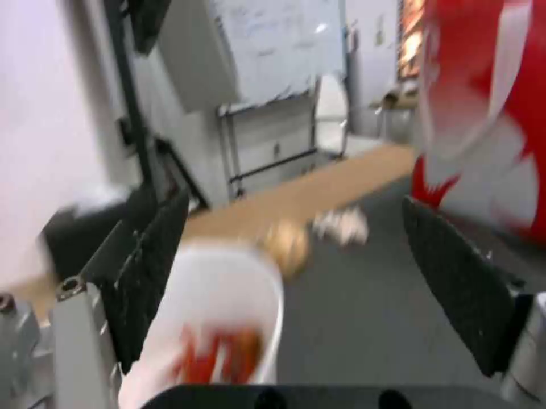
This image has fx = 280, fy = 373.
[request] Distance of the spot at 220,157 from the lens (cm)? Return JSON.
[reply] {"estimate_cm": 303.8}
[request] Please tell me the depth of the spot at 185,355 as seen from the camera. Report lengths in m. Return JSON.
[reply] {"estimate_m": 0.322}
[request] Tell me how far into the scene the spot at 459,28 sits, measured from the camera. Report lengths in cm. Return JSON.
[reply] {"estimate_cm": 35.3}
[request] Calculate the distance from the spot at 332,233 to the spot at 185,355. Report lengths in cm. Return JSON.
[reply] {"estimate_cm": 29.7}
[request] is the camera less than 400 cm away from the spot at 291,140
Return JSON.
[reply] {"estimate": true}
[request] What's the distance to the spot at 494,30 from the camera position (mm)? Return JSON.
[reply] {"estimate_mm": 319}
